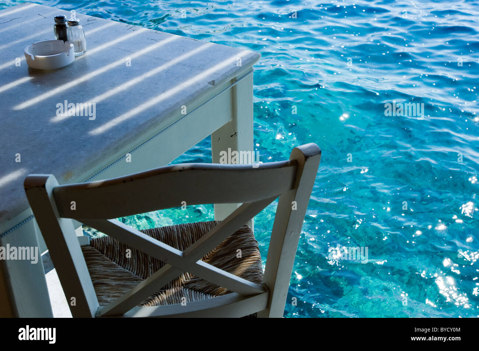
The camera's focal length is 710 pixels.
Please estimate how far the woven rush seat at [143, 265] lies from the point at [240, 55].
About 0.5 m
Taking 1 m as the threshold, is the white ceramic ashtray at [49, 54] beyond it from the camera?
Yes
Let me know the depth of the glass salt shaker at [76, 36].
About 1.5 m
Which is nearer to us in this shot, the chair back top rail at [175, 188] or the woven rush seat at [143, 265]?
The chair back top rail
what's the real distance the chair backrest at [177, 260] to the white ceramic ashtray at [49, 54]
About 0.6 m
